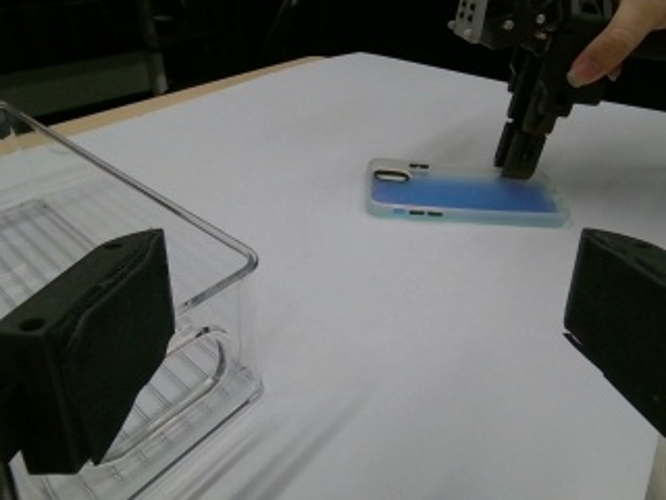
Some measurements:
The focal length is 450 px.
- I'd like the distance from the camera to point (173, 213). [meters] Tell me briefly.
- Estimated at 0.192 m.
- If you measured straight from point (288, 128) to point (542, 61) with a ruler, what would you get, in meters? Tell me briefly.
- My estimate is 0.245 m.
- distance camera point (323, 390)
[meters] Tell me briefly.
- 0.209 m, roughly.
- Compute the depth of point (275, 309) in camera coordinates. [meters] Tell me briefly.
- 0.252 m.
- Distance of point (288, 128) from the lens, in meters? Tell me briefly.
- Depth: 0.461 m.
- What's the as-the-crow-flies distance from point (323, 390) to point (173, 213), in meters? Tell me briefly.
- Best guess: 0.104 m.
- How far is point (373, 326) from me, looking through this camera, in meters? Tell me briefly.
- Its depth is about 0.243 m.
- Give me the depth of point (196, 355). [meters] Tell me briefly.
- Roughly 0.223 m.
